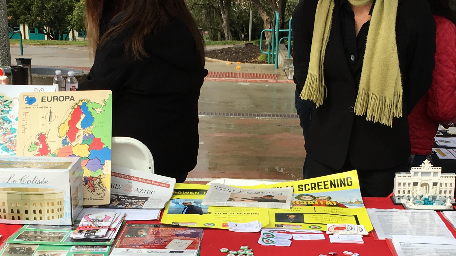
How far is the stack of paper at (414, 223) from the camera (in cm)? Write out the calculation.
Endpoints: (366, 208), (452, 237)
Real size ≈ 31.0 cm
Apparent size = √((452 - 366)² + (237 - 208)²) = 91 px
Focal length ≈ 650 px
Depth = focal length × real size / apparent size = 650 × 31.0 / 91 = 221.4 cm
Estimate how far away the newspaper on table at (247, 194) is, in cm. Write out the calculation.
Endpoints: (205, 194), (292, 197)
Real size ≈ 32.8 cm
Apparent size = √((292 - 205)² + (197 - 194)²) = 87 px
Depth = focal length × real size / apparent size = 650 × 32.8 / 87 = 245.1 cm
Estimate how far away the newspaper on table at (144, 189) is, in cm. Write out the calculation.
Endpoints: (110, 183), (172, 196)
Real size ≈ 23.8 cm
Apparent size = √((172 - 110)² + (196 - 183)²) = 63 px
Depth = focal length × real size / apparent size = 650 × 23.8 / 63 = 245.6 cm
